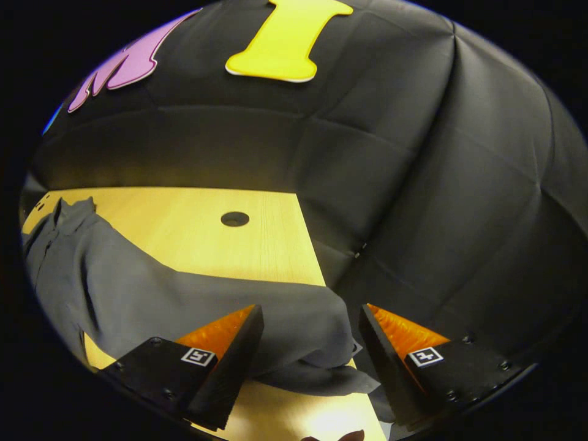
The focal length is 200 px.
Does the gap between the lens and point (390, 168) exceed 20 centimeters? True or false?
true
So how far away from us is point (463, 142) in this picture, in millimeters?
~303 millimeters
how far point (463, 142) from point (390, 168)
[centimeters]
~23.1 centimeters
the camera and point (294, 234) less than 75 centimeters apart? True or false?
true
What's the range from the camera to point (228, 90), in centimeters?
~31.1 centimeters
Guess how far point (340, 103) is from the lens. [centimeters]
~35.7 centimeters
